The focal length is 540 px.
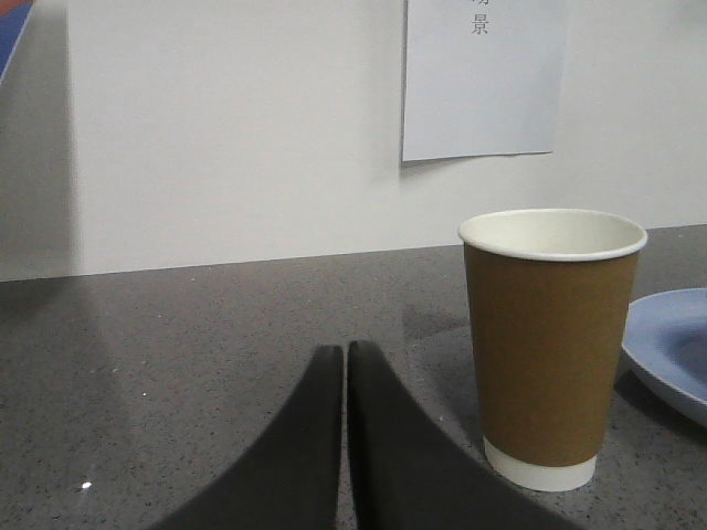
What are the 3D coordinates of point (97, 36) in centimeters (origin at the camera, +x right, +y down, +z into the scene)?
(-26.0, -21.7, 58.4)

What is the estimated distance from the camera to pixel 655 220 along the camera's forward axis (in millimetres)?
745

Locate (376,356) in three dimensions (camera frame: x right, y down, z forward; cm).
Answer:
(0.7, 2.3, 10.9)

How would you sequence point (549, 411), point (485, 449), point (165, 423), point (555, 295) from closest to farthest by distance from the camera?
point (555, 295), point (549, 411), point (485, 449), point (165, 423)

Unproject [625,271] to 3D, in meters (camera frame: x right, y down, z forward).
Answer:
(0.124, 0.013, 0.243)

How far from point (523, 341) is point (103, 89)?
52.8 cm

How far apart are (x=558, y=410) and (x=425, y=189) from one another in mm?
445

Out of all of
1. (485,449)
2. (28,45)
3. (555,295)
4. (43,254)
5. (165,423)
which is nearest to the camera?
(555,295)

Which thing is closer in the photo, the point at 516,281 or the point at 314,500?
the point at 314,500

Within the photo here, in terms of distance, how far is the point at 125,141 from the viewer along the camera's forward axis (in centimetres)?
61.7

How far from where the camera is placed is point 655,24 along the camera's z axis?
67.4 cm

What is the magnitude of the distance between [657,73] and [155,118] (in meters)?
0.612

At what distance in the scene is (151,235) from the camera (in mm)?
652

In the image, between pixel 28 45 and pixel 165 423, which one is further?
pixel 28 45

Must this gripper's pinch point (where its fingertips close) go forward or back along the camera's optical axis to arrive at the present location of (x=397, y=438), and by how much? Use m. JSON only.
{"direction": "back", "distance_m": 0.041}

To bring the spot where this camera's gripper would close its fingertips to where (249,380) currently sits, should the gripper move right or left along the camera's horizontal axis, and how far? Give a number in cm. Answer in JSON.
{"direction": "left", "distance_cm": 6.6}

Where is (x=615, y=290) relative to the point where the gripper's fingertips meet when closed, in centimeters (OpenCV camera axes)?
(12.0, -0.8, 12.3)

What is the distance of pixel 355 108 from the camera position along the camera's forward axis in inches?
25.39

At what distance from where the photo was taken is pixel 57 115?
599 mm

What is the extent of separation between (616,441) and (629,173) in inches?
19.92

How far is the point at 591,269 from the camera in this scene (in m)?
0.236

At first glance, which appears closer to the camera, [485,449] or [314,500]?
[314,500]

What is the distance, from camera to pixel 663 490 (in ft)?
0.889

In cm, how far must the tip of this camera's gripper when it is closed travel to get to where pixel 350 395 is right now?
1.9

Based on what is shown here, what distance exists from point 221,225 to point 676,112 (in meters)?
0.594

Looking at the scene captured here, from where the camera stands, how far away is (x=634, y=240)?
10.55 inches

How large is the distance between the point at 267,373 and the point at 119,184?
34.9 centimetres
